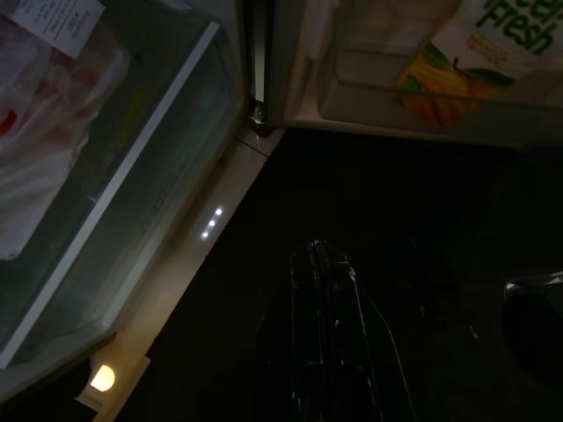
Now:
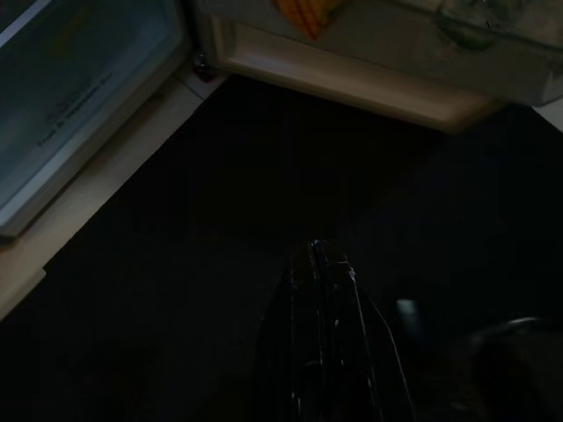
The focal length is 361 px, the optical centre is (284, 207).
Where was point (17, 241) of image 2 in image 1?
[116, 334]
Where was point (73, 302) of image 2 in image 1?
[186, 384]
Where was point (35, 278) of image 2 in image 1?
[143, 367]
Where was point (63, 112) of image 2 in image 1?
[151, 212]
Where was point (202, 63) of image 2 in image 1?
[263, 121]
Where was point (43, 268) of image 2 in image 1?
[146, 355]
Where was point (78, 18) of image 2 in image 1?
[170, 130]
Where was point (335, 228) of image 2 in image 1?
[418, 263]
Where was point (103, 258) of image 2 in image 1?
[203, 335]
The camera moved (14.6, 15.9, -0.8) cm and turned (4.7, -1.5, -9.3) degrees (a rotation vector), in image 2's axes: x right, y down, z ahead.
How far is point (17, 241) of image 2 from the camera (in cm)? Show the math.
Same point in image 1: (116, 334)
Lens distortion: small
With the camera's turn undone = (116, 334) rotated by (-4.7, 1.5, 9.3) degrees = (102, 337)
Disparity in y = 337 − 241 = 96 px
Pixels from centre = 337 − 207 = 130 px
Depth = (focal length × move down − pixels from centre × move ahead) / disparity = (361 × 15.9 − 130 × (-0.8)) / 96 = (5739.9 − (-104)) / 96 = 5843.9 / 96 = 60.9 cm
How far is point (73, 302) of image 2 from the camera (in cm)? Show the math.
Same point in image 1: (186, 384)
Lens distortion: small
With the camera's turn undone = (186, 384) rotated by (-4.7, 1.5, 9.3) degrees = (161, 402)
Disparity in y = 402 − 302 = 100 px
Pixels from centre = 402 − 207 = 195 px
Depth = (focal length × move down − pixels from centre × move ahead) / disparity = (361 × 15.9 − 195 × (-0.8)) / 100 = (5739.9 − (-156)) / 100 = 5895.9 / 100 = 59.0 cm
